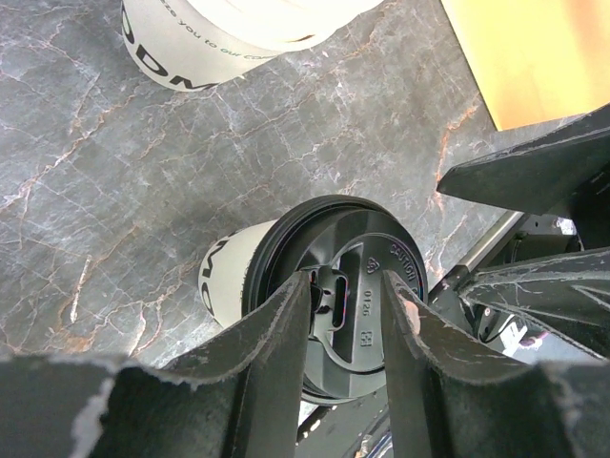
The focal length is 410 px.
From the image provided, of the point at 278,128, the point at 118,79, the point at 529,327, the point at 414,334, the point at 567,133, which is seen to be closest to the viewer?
the point at 414,334

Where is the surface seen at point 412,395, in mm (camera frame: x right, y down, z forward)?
(21, 32, 78)

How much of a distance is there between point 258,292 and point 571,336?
0.12 meters

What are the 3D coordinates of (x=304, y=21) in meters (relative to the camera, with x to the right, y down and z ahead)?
(0.000, -0.071, 0.141)

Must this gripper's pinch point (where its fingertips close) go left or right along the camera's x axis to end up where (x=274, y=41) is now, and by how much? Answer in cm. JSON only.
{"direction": "left", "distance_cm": 2.5}

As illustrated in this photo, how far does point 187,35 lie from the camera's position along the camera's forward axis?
0.561 feet

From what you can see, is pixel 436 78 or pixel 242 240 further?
pixel 436 78

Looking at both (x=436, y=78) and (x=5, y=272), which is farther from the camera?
(x=436, y=78)

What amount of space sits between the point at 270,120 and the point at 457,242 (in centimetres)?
21.8

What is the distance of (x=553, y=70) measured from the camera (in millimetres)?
344

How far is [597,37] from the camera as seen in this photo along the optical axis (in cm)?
30.4

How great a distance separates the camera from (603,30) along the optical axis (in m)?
0.30

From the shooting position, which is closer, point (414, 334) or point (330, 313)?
point (414, 334)

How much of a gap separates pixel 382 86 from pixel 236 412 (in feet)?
1.06

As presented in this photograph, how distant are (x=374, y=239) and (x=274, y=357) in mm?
96

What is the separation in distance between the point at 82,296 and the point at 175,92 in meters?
0.12

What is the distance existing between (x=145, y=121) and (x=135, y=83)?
0.02 m

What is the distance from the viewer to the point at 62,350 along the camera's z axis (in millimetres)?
219

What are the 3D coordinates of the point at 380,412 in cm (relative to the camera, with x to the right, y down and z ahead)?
(6.2, 15.0, 33.0)

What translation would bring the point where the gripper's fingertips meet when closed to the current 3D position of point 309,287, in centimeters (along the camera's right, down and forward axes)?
(-1.2, 0.3, 0.5)

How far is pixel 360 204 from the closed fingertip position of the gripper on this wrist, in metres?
0.04

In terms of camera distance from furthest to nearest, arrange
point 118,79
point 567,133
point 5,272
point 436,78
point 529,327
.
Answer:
point 529,327
point 436,78
point 118,79
point 5,272
point 567,133

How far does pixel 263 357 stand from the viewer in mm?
78

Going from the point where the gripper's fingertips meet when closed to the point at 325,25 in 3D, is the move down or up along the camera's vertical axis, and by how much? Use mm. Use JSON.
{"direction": "up", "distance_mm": 91}

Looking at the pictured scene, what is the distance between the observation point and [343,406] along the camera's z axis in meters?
0.31

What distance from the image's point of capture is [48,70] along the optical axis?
0.22 metres

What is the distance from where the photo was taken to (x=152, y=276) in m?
0.24
